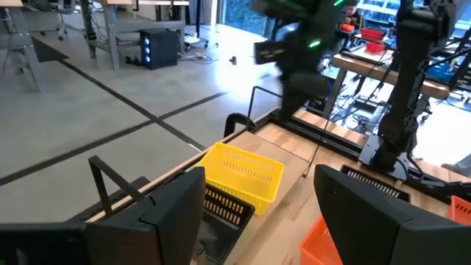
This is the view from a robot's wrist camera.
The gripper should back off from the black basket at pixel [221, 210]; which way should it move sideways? right
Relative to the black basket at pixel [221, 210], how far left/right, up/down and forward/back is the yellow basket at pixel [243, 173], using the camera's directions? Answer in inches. right by 1.5, up by 1.9, forward by 3.6
